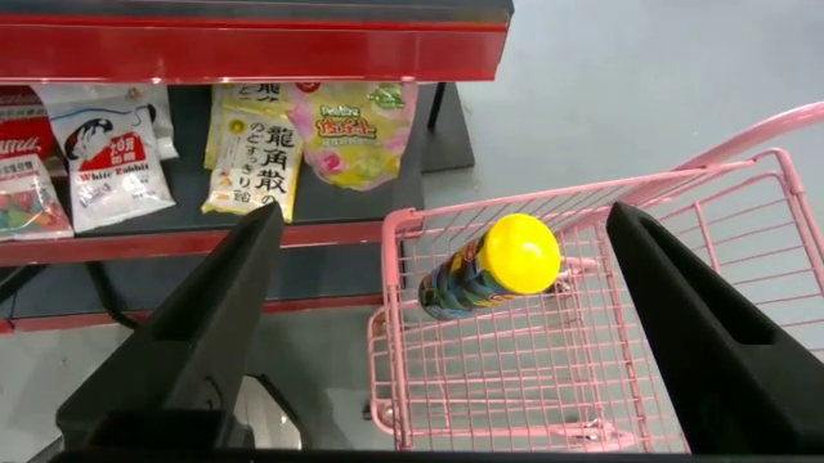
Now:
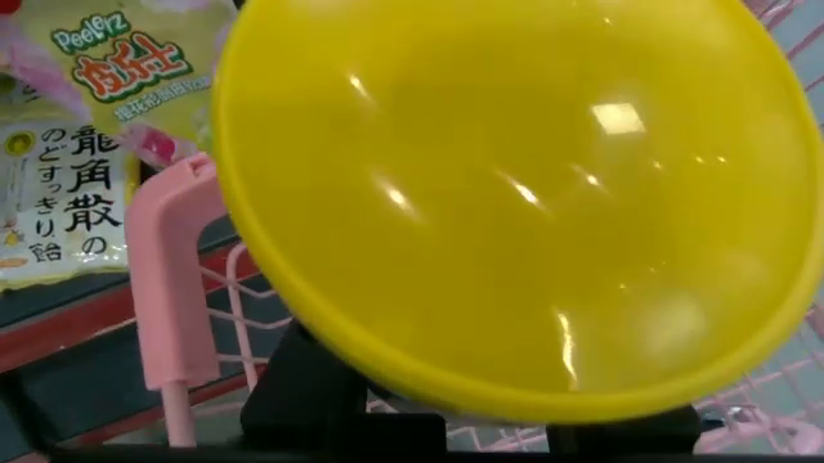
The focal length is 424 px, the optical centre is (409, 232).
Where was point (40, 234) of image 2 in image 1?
[241, 185]
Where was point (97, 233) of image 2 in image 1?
[272, 193]
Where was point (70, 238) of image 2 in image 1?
[257, 192]
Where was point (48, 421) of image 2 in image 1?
[121, 292]
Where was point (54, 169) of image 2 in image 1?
[254, 148]
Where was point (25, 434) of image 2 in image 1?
[103, 296]
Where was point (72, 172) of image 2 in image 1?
[264, 154]
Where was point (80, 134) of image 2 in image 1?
[272, 131]
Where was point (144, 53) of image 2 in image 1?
[357, 125]
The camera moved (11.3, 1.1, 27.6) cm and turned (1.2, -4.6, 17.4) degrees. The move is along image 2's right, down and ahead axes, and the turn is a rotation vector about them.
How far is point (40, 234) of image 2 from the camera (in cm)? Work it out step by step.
Match in image 1: (241, 185)
Lens distortion: small
With the camera's turn undone = (241, 185) rotated by (-1.2, 4.6, -17.4) degrees = (274, 241)
Shift in x = 274 - 40 = 234 px
Pixels from centre = 274 - 409 = -135 px
Depth = (focal length * move right - pixels from centre * move ahead) / shift = (424 * 11.3 - (-135) * 27.6) / 234 = (4791.2 - (-3726)) / 234 = 8517.2 / 234 = 36.4 cm
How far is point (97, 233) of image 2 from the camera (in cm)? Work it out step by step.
Match in image 1: (272, 193)
Lens distortion: small
With the camera's turn undone = (272, 193) rotated by (-1.2, 4.6, -17.4) degrees = (304, 239)
Shift in x = 304 - 97 = 207 px
Pixels from centre = 304 - 409 = -105 px
Depth = (focal length * move right - pixels from centre * move ahead) / shift = (424 * 11.3 - (-105) * 27.6) / 207 = (4791.2 - (-2898)) / 207 = 7689.2 / 207 = 37.1 cm
